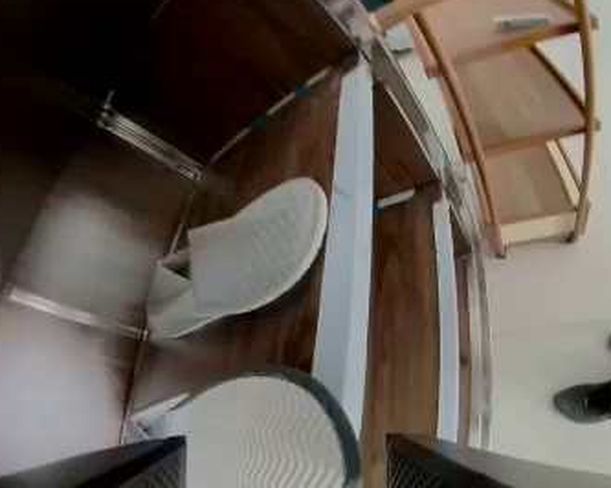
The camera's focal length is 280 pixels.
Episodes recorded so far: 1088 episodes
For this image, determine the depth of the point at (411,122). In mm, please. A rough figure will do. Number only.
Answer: 417
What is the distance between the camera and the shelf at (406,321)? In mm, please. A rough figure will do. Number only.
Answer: 425
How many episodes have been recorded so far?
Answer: 1088 episodes
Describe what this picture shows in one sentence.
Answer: A close view into a dark brown wooden cabinet shows pale slippers near a gripper, with a light wooden rack standing on a pale floor outside.
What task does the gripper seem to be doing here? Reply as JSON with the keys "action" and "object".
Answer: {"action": "handling footwear at a cabinet", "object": "slipper"}
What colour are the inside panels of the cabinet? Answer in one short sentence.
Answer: The inside panels are dark brown.
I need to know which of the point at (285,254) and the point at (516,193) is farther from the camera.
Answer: point at (516,193)
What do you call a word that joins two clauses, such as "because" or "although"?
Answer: A conjunction
